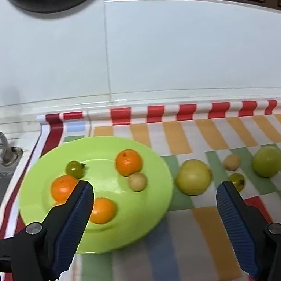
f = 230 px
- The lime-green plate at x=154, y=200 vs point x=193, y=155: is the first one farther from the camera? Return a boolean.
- false
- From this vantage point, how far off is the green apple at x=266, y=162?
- 30.8 cm or so.
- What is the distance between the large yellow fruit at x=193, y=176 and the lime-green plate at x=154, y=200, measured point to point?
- They're about 6.0 cm apart.
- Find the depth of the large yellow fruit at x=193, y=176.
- Somewhere near 28.8 cm.
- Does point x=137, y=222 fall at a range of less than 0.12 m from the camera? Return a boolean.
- false
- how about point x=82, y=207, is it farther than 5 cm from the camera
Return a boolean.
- true
